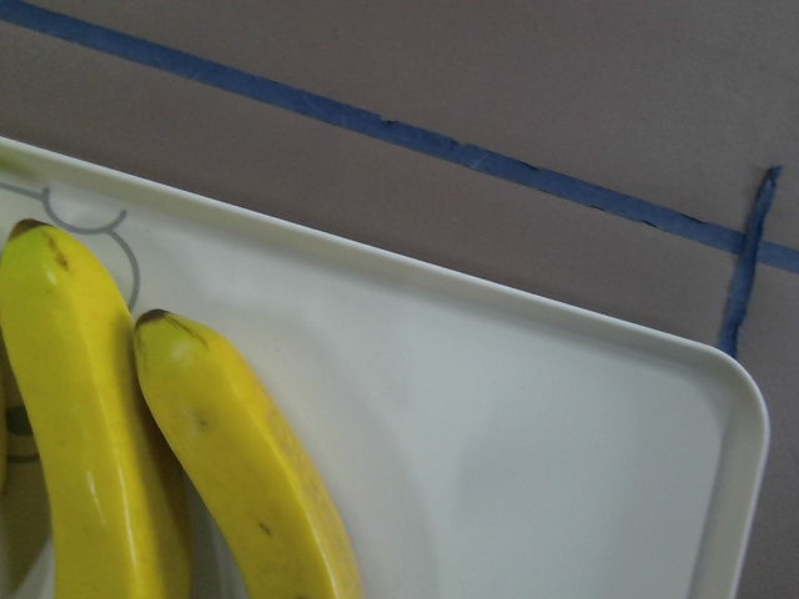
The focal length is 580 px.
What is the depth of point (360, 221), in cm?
23.1
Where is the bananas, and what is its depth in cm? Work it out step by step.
Location: (236, 462)
Opposite edges: (195, 487), (295, 434)
Span in pixels = sqrt((295 - 195)^2 + (487 - 434)^2) = 113 px
Real span ≈ 3.6 cm
Distance = focal length * real span / span in pixels = 580 * 3.6 / 113 = 18.5 cm
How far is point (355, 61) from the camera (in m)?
0.237
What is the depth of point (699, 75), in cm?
25.5
